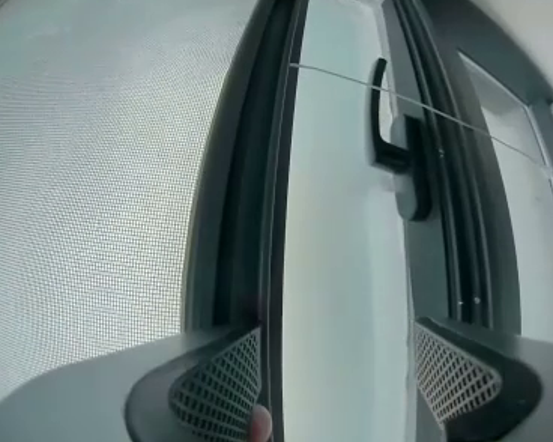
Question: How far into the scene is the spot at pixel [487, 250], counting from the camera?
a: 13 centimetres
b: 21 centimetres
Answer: a: 13 centimetres

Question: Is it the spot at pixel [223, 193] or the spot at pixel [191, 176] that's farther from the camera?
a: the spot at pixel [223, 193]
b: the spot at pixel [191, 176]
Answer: b: the spot at pixel [191, 176]

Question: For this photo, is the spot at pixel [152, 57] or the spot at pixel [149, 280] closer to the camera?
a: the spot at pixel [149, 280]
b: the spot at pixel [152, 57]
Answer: a: the spot at pixel [149, 280]

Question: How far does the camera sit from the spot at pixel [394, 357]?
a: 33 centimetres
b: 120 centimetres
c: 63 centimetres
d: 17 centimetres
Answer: d: 17 centimetres

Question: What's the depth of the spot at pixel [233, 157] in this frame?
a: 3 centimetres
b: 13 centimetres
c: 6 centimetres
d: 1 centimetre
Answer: b: 13 centimetres

